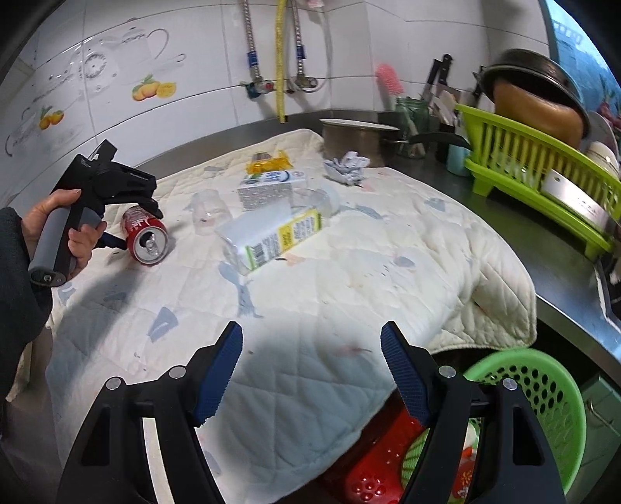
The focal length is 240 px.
Which of point column 474, row 130 and point column 366, row 102 is at the greater distance from the camera? -> Point column 366, row 102
I'm checking: point column 431, row 197 further than 260 mm from the camera? Yes or no? -> Yes
Compare the depth of point column 226, row 139 and point column 303, row 369; which is closer to the camera? -> Point column 303, row 369
